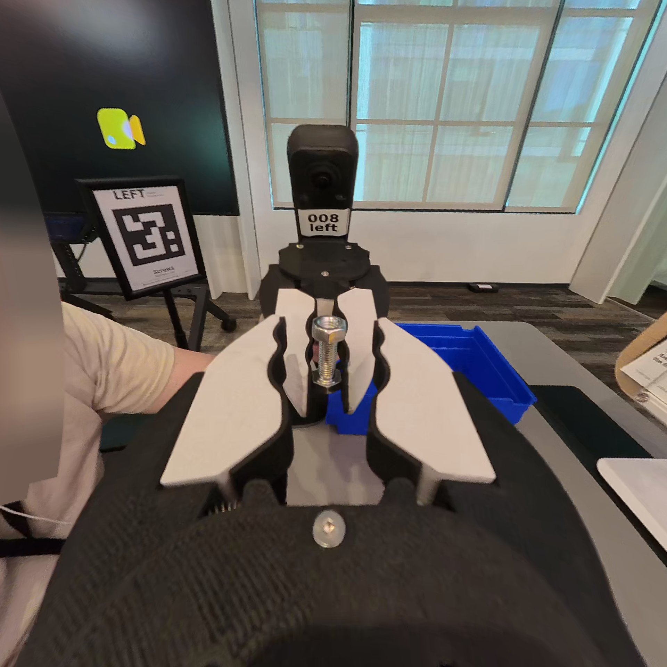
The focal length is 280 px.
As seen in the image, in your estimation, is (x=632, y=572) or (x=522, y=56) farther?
(x=522, y=56)

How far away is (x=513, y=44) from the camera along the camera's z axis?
2181 millimetres

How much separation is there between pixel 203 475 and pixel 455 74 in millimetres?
3240

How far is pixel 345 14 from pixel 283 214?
1499 mm

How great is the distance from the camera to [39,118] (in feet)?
3.783

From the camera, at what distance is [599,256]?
272.0 cm

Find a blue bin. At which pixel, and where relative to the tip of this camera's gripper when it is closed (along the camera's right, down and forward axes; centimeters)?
(480,364), offset (28.2, 6.6, 38.9)

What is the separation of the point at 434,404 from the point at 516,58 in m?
3.387

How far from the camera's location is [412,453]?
2.66 inches

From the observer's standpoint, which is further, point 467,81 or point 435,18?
point 467,81

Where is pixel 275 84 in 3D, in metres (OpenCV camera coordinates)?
(-0.481, -2.054, 2.313)

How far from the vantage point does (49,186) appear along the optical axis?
1283 mm

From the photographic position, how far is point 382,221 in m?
2.757

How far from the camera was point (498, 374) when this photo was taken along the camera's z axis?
472 millimetres

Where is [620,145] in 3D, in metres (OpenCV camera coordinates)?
(2.495, -1.635, 2.428)

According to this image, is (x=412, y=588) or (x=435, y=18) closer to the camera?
(x=412, y=588)

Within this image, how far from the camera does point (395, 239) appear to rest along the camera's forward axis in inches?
111.99

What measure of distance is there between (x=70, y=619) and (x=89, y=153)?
5.782 ft
